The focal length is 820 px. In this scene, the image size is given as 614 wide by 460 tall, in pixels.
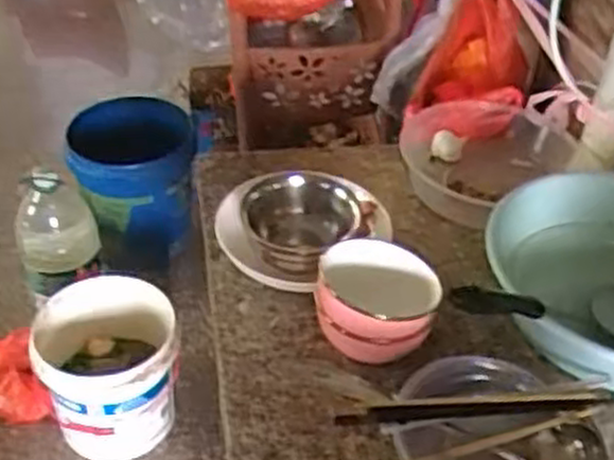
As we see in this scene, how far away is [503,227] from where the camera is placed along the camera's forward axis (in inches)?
37.86

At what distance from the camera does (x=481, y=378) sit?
799 millimetres

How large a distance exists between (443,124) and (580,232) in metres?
0.288

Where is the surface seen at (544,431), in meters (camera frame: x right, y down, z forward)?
(0.215, 0.183, 0.748)

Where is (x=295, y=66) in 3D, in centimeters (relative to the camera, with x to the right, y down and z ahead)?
(-2.0, -28.3, 140.8)

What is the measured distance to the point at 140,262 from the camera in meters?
1.875

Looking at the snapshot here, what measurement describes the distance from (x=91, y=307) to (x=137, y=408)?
0.208 metres

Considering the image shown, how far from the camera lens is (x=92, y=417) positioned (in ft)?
4.910

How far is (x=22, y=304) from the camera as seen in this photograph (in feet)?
5.978

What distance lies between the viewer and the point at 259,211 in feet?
3.118

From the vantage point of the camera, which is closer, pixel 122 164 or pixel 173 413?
pixel 173 413

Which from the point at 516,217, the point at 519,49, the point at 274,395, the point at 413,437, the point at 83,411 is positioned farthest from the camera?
the point at 83,411

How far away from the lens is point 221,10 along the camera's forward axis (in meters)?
1.325

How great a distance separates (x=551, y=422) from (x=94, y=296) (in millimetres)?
1033

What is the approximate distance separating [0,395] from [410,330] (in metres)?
1.131

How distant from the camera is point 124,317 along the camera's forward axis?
156.8 centimetres

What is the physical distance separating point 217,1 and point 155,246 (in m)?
0.707

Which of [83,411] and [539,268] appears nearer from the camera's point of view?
[539,268]

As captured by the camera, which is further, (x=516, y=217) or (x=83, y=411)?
(x=83, y=411)

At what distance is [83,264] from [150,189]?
0.230 meters

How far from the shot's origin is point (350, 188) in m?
0.997

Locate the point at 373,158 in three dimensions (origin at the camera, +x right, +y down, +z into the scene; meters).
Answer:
(0.095, -0.102, 1.164)

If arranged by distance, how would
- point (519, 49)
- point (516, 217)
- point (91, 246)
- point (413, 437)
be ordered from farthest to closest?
point (91, 246) → point (519, 49) → point (516, 217) → point (413, 437)
